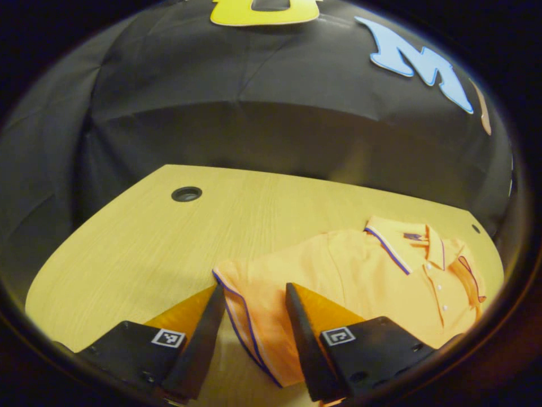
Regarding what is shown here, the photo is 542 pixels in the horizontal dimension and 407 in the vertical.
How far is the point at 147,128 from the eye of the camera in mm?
382

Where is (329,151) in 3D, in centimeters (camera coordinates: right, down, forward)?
(13.4, -13.3, 38.1)

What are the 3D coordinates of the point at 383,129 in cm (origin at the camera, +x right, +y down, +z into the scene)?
(26.7, -19.5, 32.9)

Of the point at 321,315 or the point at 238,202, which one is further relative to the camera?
the point at 238,202

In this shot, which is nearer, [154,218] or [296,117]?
[154,218]

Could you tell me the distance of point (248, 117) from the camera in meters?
0.358

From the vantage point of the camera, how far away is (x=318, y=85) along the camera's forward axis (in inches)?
11.85

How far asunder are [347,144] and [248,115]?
233mm

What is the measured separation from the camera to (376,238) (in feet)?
0.788

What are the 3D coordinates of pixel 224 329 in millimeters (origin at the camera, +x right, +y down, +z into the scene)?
(-35, 116, 110)

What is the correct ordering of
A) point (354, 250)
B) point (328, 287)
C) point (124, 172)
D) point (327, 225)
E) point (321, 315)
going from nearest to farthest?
point (321, 315), point (328, 287), point (354, 250), point (327, 225), point (124, 172)

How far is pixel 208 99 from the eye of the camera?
337mm

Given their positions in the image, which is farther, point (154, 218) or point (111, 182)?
point (111, 182)

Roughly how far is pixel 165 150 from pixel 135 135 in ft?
0.437

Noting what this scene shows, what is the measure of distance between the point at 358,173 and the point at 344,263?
0.952ft

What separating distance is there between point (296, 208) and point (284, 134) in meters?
0.199

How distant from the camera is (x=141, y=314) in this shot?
0.096m

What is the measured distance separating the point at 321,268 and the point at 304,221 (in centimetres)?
9.2

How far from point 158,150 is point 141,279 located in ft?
1.419

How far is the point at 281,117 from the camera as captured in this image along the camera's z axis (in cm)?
35.2

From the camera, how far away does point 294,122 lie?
0.354 m

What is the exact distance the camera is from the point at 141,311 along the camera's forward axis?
0.320 ft

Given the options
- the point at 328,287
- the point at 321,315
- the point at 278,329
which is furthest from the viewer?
the point at 328,287
